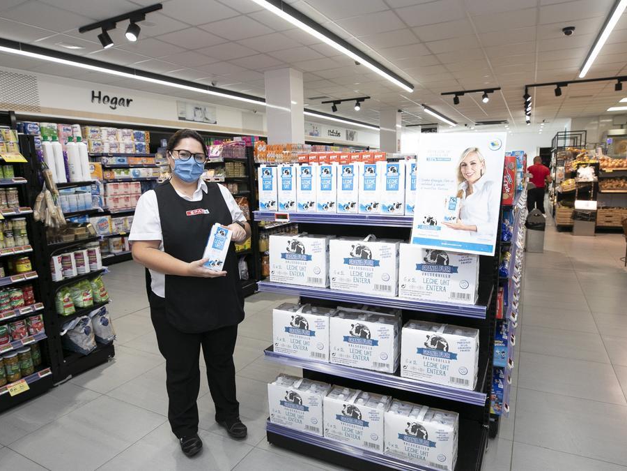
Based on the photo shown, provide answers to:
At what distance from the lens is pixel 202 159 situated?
8.02ft

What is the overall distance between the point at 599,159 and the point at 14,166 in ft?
38.8

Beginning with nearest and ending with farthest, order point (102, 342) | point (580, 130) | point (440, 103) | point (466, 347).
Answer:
point (466, 347)
point (102, 342)
point (440, 103)
point (580, 130)

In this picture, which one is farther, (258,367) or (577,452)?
(258,367)

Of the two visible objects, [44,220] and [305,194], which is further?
[44,220]

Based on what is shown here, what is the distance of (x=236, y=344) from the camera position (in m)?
4.32

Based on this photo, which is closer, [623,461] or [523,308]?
[623,461]

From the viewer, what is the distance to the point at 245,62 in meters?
7.33

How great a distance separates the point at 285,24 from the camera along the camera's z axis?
5.43m

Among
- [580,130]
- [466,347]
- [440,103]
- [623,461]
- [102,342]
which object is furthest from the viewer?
[580,130]

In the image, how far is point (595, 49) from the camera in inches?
263

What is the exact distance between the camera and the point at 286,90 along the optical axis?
26.1ft

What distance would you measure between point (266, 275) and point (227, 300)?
3918 millimetres

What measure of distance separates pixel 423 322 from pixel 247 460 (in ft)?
4.60

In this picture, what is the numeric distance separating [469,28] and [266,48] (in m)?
3.07

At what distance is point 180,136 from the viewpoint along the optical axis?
7.88 ft

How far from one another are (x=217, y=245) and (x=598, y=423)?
2.85 metres

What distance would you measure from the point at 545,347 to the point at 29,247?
4.70 metres

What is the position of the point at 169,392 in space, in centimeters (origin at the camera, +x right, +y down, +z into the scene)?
(-91, 99, 259)

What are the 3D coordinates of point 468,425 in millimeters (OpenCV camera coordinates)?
(977, 1197, 2519)

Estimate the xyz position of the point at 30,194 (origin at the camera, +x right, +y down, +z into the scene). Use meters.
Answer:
(-2.25, -0.33, 3.29)

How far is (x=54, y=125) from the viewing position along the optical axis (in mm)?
7400

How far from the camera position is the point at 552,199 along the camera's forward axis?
14310 millimetres
